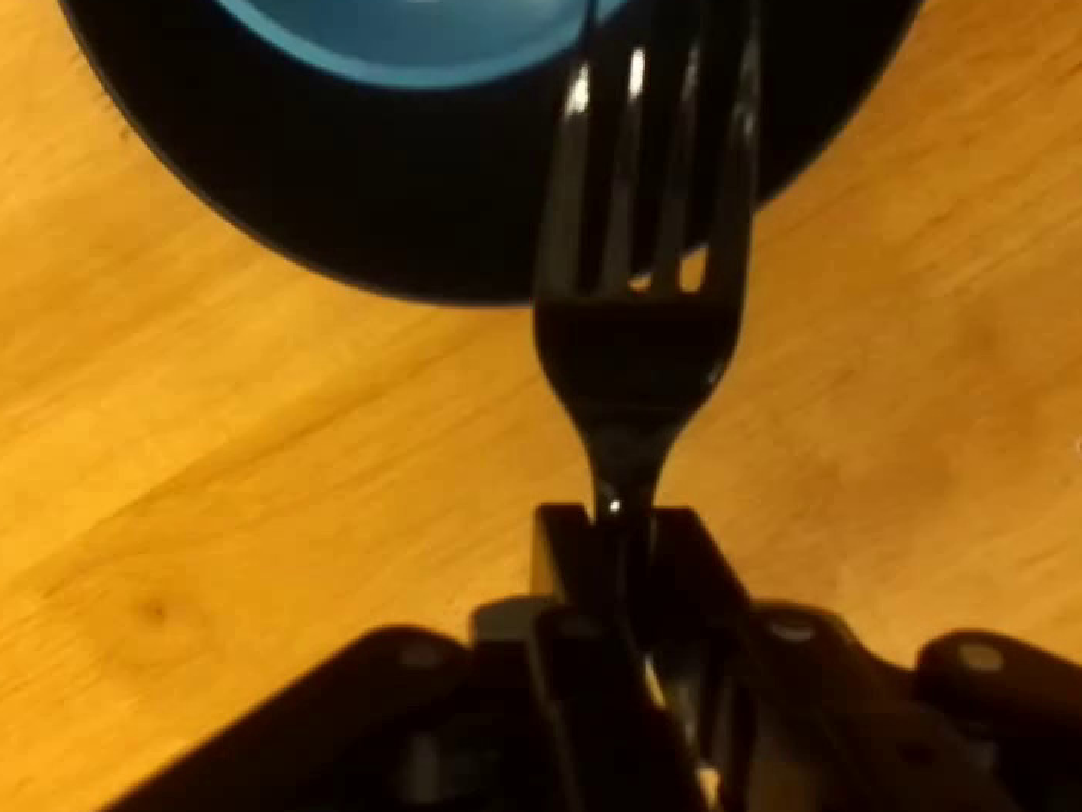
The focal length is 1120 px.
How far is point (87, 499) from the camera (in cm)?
31.0
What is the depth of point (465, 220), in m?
0.256
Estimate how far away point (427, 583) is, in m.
0.332
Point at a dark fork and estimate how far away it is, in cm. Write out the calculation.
Pixel: (633, 331)
Edges: (536, 269), (744, 291)
Size in pixels = √((744 - 536)² + (291 - 269)²) = 209 px
Actual size ≈ 2.8 cm
Distance from the camera = focal length · actual size / size in pixels = 1120 · 2.8 / 209 = 15.0 cm
